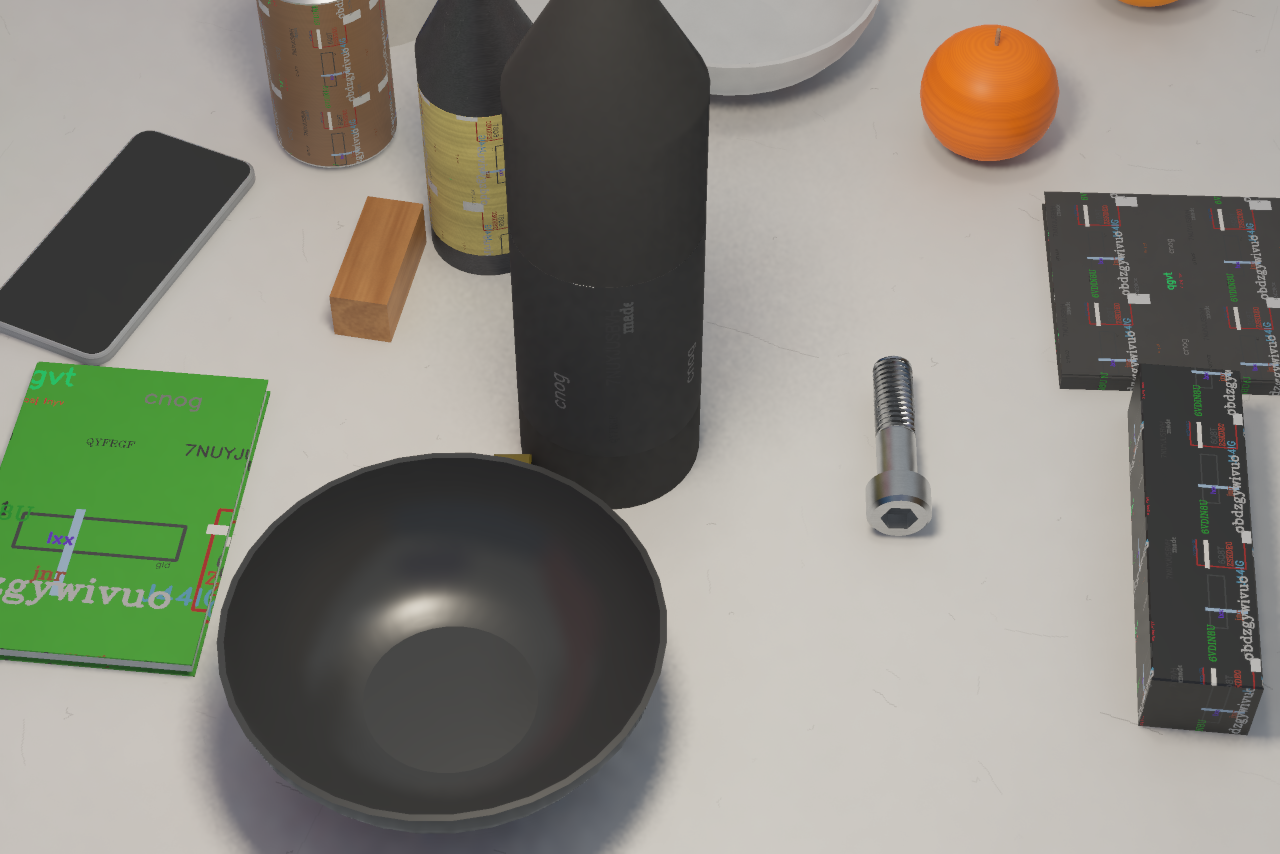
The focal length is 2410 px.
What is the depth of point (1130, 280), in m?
1.239
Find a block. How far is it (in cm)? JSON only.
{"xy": [378, 269], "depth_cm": 121.9}
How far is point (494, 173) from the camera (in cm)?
119.9
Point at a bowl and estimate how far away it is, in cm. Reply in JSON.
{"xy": [442, 641], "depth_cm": 110.1}
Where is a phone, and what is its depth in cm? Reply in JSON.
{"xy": [121, 246], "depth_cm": 125.7}
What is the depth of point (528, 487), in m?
1.101
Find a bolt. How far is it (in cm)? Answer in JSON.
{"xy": [896, 454], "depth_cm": 114.5}
